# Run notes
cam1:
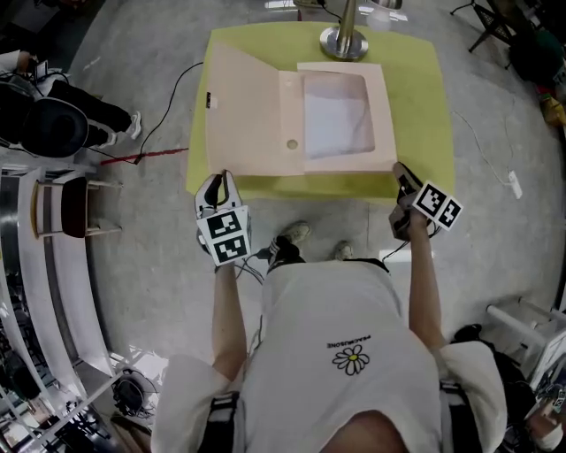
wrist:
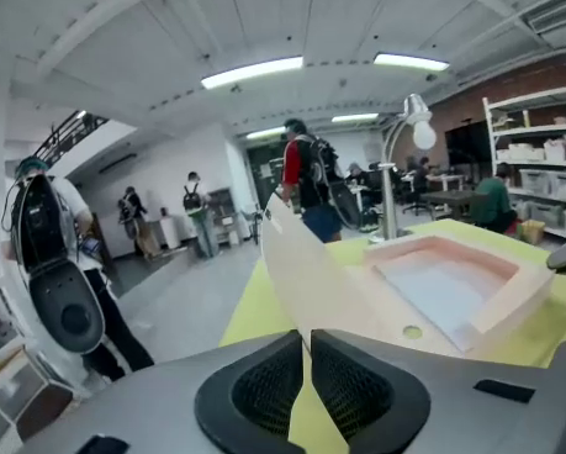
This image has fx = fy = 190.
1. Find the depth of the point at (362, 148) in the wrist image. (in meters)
~5.19 m.
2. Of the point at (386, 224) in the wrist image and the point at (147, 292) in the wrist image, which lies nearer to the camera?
The point at (386, 224) in the wrist image.
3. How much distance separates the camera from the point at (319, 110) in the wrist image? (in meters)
~4.44 m.
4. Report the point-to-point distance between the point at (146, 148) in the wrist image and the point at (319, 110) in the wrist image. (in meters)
~4.38 m.
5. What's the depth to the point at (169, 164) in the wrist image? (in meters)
~4.00 m.
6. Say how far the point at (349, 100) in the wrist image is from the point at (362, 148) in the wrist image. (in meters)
~1.65 m.
